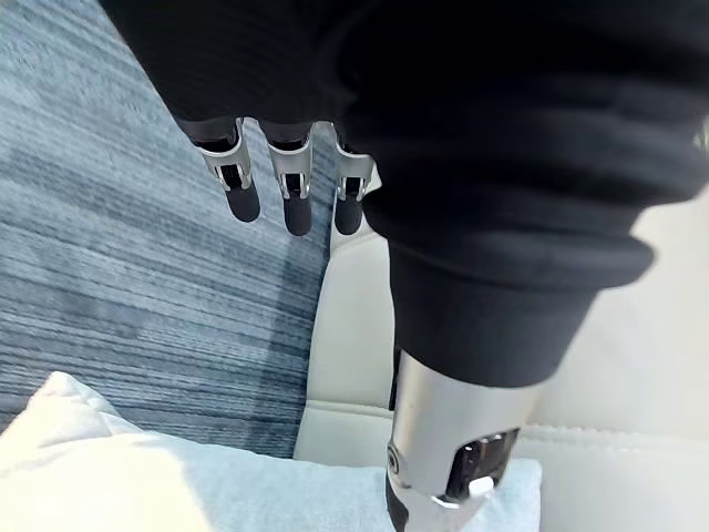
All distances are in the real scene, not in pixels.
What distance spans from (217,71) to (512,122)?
6.1 cm

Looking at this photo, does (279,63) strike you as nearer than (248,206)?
Yes

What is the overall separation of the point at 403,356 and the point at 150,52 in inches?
3.16

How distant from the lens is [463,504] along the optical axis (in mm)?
73

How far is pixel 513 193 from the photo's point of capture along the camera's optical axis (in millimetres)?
52

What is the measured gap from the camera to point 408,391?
0.223 ft

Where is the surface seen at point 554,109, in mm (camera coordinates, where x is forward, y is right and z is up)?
(48, 28, 24)

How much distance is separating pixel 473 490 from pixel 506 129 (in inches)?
2.77

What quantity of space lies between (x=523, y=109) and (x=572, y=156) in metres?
0.010

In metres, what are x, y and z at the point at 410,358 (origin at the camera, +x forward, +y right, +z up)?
(0.065, 0.009, -0.016)

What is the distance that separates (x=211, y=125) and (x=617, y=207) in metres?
0.115

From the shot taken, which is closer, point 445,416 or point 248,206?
point 445,416

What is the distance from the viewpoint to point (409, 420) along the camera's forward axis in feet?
0.230

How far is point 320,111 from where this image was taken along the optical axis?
0.258 ft

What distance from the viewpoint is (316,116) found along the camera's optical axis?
8.2 cm

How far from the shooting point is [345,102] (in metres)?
0.065

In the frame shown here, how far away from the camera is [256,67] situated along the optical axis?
68 mm

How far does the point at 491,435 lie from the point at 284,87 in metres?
0.084

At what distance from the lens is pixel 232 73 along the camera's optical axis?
0.071 meters

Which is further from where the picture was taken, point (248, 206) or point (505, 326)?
point (248, 206)

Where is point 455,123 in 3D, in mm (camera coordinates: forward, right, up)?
(52, 14, 24)
